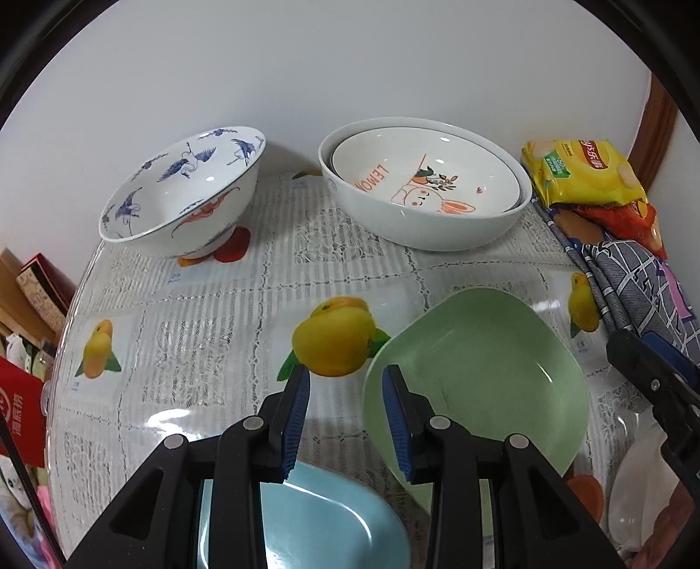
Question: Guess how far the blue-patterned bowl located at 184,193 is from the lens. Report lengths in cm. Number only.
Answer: 25.6

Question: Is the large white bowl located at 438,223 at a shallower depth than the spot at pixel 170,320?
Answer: Yep.

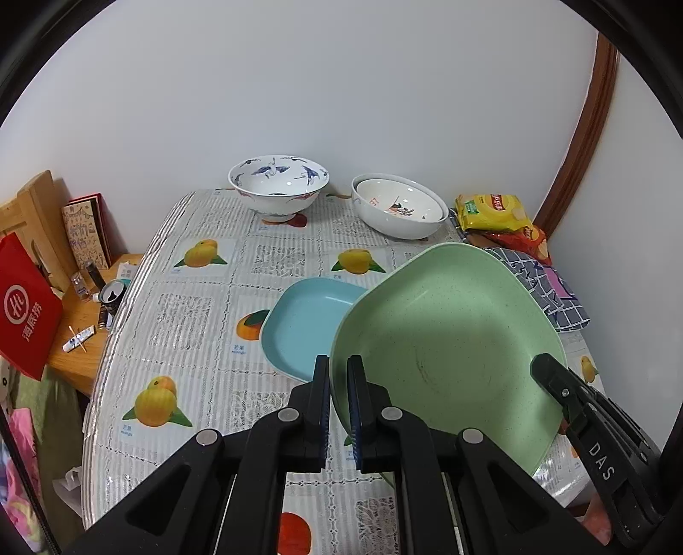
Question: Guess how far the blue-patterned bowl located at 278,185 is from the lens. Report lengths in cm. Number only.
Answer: 49.3

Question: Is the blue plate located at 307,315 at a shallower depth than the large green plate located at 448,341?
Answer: Nope.

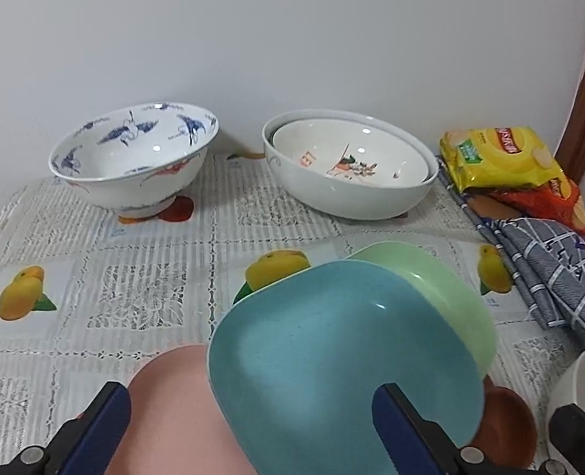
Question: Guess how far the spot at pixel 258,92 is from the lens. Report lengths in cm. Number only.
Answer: 40.1

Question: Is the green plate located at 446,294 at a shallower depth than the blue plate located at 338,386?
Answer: Nope.

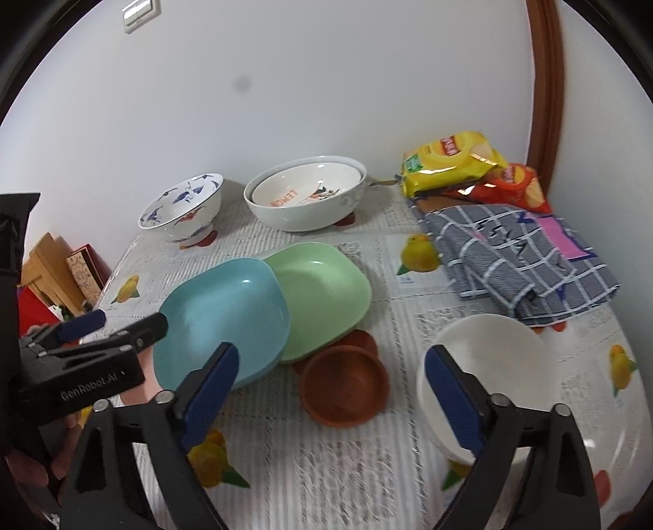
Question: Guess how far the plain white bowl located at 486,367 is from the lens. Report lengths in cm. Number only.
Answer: 18.5

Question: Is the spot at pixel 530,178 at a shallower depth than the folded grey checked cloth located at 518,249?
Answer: Nope.

